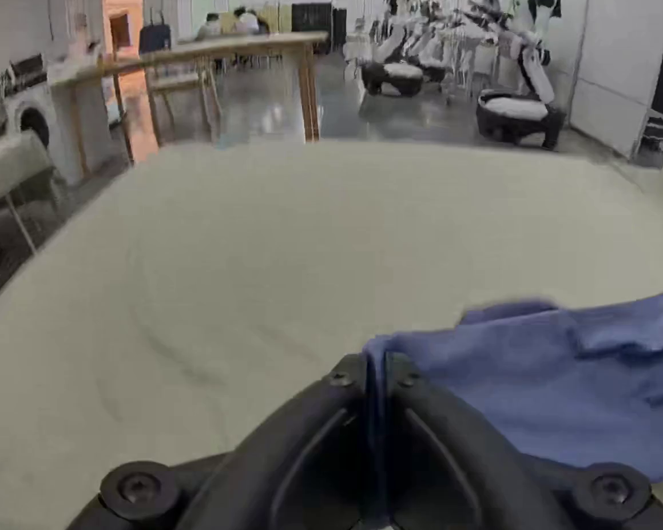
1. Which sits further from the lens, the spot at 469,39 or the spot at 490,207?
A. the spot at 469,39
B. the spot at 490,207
A. the spot at 469,39
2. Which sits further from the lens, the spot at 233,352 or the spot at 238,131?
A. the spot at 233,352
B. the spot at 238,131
B. the spot at 238,131
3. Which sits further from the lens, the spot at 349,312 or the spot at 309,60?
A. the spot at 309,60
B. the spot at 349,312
A. the spot at 309,60
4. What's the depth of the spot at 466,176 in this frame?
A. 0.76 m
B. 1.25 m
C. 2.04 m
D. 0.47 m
A. 0.76 m
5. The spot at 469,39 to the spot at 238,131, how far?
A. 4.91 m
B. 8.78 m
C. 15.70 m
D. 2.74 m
D. 2.74 m
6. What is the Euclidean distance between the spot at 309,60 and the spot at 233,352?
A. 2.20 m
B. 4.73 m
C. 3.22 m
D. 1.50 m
D. 1.50 m
